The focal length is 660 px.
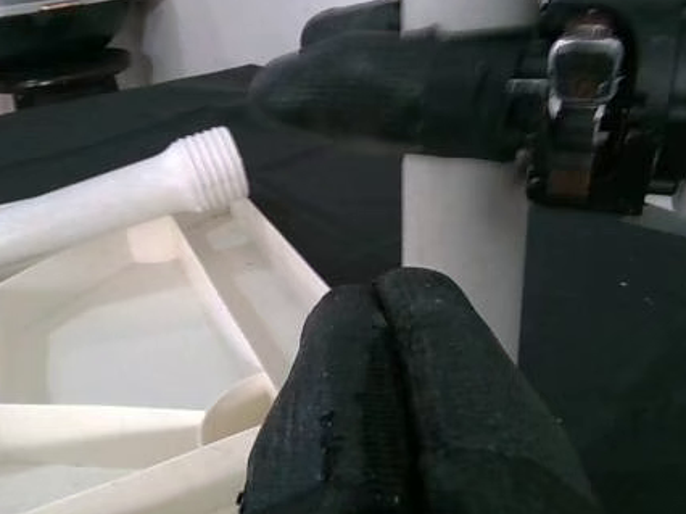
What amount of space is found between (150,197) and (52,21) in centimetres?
68.7

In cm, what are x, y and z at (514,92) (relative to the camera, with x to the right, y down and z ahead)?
(3.6, -3.4, 13.7)

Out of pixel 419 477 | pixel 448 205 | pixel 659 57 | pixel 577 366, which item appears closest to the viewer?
pixel 419 477

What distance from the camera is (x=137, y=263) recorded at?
0.401 meters

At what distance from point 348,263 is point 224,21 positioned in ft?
2.029

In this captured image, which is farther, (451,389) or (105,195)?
(105,195)

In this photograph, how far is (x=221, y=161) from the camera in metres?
0.408

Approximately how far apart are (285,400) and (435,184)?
110 mm

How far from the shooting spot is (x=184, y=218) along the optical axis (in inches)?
16.82

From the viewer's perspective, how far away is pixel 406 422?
6.6 centimetres

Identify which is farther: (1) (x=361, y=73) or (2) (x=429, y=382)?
(1) (x=361, y=73)

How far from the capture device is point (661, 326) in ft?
1.038

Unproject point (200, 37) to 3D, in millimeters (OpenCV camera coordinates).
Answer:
(-208, -321, 955)

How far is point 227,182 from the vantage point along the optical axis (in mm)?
408

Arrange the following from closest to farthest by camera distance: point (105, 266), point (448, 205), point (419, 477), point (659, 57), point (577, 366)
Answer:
point (419, 477) < point (659, 57) < point (448, 205) < point (577, 366) < point (105, 266)

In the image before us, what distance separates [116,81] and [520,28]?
100.3cm

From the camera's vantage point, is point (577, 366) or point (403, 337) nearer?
point (403, 337)

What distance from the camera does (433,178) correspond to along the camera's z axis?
6.65 inches

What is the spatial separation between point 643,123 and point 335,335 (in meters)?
0.089

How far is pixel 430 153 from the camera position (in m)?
0.153

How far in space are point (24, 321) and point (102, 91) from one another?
77.3 cm

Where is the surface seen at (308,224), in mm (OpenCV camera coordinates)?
(-22, -21, 440)

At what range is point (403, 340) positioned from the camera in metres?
0.075
